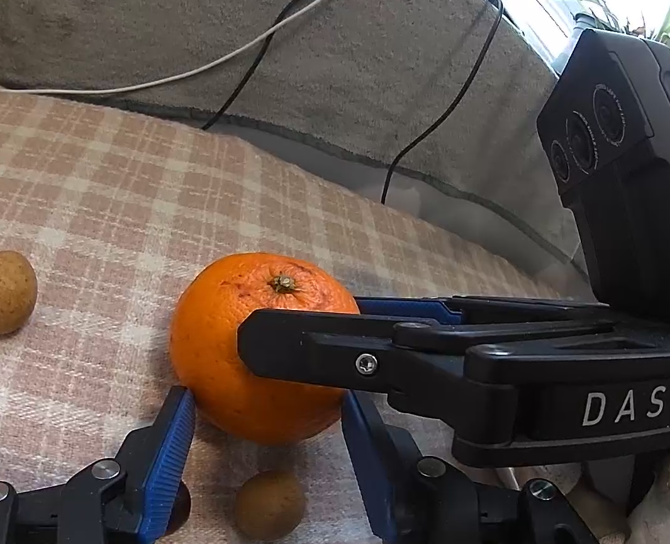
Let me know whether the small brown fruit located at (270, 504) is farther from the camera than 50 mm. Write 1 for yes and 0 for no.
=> 1
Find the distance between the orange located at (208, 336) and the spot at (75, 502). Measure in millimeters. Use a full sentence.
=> The vector from the orange located at (208, 336) to the spot at (75, 502) has a length of 64 mm.
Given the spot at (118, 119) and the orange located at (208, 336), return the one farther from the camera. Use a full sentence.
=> Seen from the camera, of the spot at (118, 119) and the orange located at (208, 336) the further one is the spot at (118, 119).
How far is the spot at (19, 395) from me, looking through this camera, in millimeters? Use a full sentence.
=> The spot at (19, 395) sits 93 mm from the camera.
